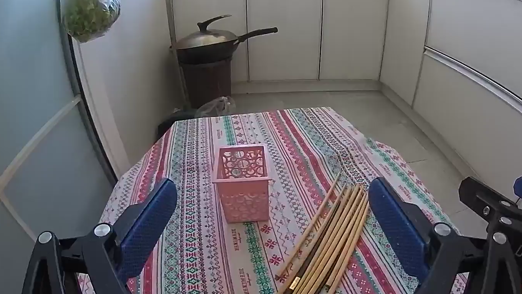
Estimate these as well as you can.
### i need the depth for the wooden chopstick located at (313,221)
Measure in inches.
Approx. 13.1 inches

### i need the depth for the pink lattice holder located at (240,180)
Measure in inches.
Approx. 11.6 inches

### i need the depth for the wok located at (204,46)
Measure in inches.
Approx. 35.6 inches

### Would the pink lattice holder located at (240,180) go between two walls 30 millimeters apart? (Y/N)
N

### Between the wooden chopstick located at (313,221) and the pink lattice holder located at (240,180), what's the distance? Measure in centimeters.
Approx. 13.6 centimeters

